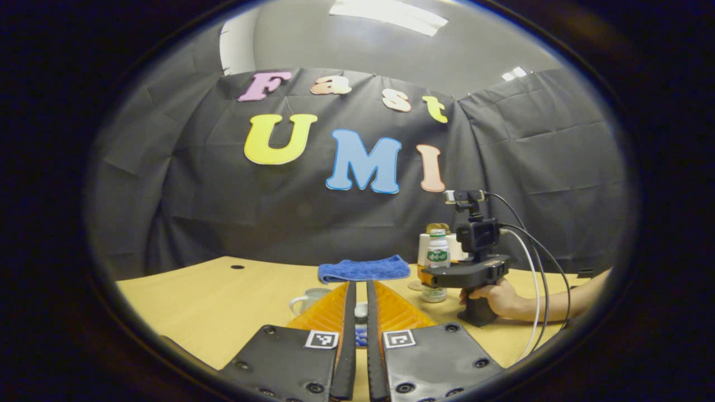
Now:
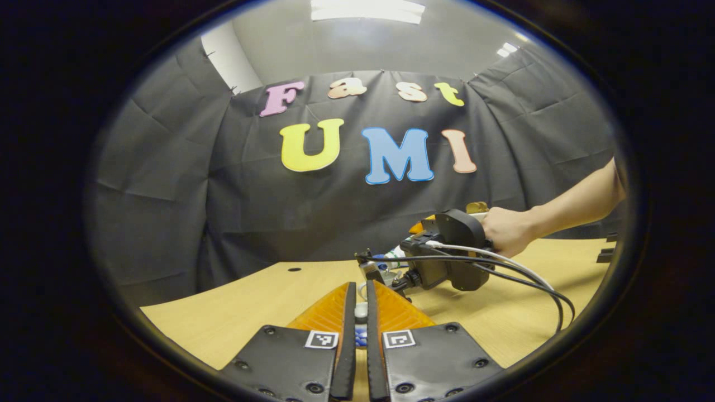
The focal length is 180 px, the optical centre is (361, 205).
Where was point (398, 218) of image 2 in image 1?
[353, 229]
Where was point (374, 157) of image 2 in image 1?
[340, 160]
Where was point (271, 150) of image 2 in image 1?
[236, 136]
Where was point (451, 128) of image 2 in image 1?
[427, 144]
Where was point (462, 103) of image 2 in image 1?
[446, 119]
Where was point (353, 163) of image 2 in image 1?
[316, 164]
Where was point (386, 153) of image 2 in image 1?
[353, 159]
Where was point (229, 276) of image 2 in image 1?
[175, 263]
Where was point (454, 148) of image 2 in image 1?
[426, 164]
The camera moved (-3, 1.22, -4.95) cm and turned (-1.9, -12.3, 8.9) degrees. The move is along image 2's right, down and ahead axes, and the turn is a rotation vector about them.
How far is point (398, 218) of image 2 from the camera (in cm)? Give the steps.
In image 1: (353, 229)
Lens distortion: small
With the camera's turn undone = (353, 229) rotated by (1.9, 12.3, -8.9) degrees = (395, 221)
Shift in x = 395 - 398 = -3 px, too small to triangulate
Depth: about 83.2 cm
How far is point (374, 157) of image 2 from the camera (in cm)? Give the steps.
In image 1: (340, 160)
Lens distortion: too large to triangulate
Depth: about 84.7 cm
